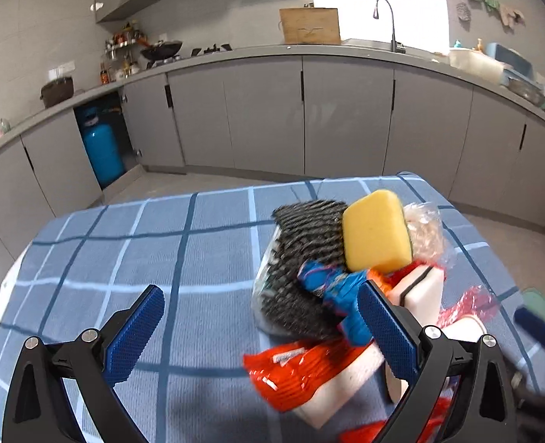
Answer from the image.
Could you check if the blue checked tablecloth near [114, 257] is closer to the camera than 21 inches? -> Yes
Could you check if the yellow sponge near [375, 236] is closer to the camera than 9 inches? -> Yes
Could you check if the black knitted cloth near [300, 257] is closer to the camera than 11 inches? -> Yes
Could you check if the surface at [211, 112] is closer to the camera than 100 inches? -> Yes
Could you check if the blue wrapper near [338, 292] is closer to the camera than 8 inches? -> Yes
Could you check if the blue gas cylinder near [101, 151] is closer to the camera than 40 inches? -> No
